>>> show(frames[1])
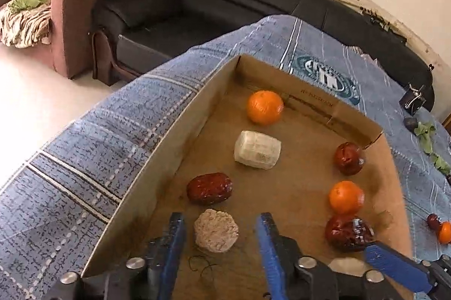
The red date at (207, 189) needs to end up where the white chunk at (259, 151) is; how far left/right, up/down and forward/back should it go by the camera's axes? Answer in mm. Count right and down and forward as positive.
[+36, -25, +22]
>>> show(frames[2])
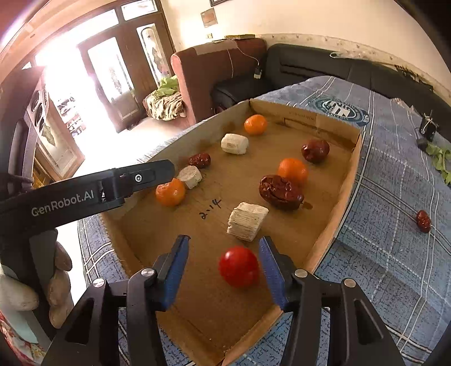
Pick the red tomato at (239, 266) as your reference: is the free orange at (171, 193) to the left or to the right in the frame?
left
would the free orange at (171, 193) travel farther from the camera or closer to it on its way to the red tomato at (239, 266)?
closer
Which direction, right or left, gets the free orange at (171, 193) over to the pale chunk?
right
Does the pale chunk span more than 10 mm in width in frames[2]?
Yes.
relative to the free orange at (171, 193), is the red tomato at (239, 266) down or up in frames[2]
down
